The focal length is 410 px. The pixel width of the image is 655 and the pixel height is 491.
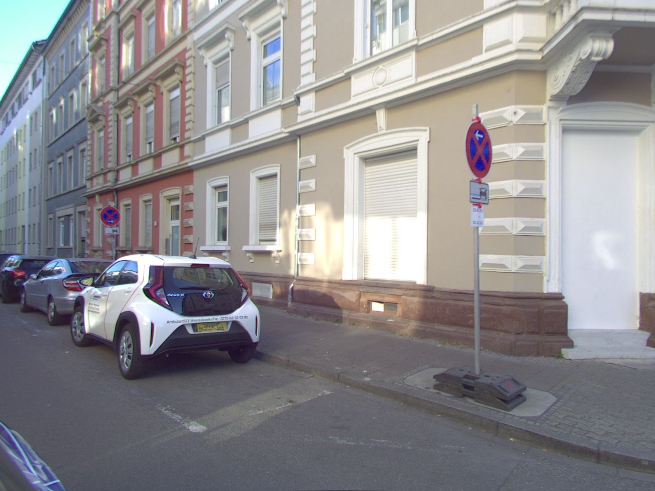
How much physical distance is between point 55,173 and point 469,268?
1151 inches

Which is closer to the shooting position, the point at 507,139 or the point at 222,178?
the point at 507,139

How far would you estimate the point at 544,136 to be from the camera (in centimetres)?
585

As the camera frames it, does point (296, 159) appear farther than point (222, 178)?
No

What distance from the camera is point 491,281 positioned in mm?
6138

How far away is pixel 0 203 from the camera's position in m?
44.6

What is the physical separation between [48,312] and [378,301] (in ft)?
22.7

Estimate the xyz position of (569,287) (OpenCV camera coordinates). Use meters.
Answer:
(3.65, 0.61, 6.03)

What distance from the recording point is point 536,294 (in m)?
5.72

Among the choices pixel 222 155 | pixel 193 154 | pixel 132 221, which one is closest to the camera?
pixel 222 155

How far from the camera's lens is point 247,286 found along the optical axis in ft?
19.2

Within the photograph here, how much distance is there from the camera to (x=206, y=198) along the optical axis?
42.1ft

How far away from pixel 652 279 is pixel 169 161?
14.1 metres

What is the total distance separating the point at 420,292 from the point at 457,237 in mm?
1120

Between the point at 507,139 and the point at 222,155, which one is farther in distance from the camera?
the point at 222,155

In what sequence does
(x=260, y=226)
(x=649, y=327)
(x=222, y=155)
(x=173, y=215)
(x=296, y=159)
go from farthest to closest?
(x=173, y=215), (x=222, y=155), (x=260, y=226), (x=296, y=159), (x=649, y=327)

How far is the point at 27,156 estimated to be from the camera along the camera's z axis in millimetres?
33935

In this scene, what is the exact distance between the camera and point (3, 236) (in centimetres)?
4287

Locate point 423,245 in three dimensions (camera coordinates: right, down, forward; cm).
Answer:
(166, 0, 699)

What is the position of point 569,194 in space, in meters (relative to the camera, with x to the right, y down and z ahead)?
(3.67, -0.75, 6.07)

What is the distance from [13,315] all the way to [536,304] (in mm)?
11386

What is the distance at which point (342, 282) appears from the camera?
325 inches

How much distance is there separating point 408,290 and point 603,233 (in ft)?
10.2
